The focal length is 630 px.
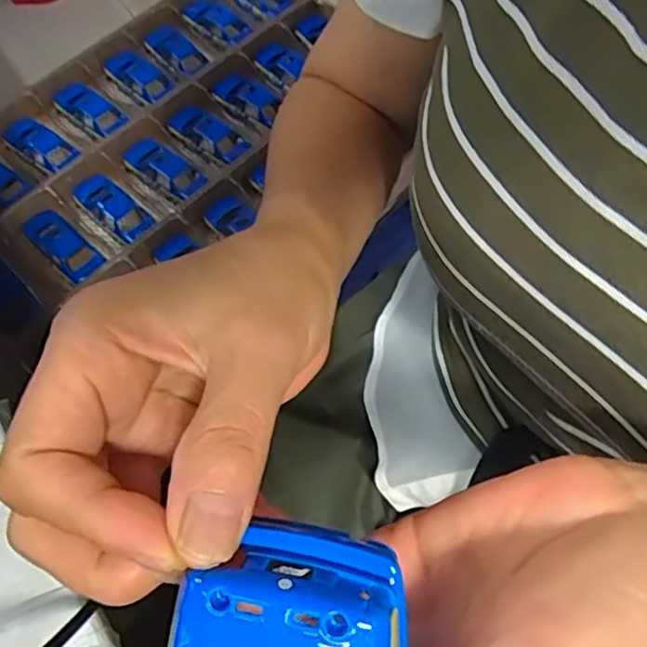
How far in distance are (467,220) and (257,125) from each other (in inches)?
26.25

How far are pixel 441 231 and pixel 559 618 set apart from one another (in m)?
0.16

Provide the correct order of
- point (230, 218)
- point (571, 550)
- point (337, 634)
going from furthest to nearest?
point (230, 218) > point (571, 550) > point (337, 634)

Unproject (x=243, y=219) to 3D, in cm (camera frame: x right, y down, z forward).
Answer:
(-9.8, -12.6, 76.5)

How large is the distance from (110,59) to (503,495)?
926mm

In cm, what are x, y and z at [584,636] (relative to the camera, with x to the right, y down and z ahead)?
(5.3, 6.4, 12.8)

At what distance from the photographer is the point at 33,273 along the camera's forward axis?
2.405 ft

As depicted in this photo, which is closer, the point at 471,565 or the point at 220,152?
the point at 471,565

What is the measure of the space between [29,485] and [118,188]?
71.8 centimetres

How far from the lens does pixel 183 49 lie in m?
0.89

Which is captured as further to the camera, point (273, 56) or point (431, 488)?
point (273, 56)

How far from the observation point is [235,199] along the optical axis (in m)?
0.78

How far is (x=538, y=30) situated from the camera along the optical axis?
0.20 m

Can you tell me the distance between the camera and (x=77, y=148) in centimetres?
81.3

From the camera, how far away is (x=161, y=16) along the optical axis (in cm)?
94.1

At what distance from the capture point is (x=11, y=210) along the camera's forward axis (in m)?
0.77

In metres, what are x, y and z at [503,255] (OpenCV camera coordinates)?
(0.066, -0.025, 0.230)

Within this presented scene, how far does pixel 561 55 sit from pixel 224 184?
61.5 cm

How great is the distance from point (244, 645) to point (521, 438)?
0.25 meters

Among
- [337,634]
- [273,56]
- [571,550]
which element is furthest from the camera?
[273,56]

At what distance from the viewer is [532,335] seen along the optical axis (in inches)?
9.50

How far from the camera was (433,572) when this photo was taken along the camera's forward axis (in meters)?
0.17
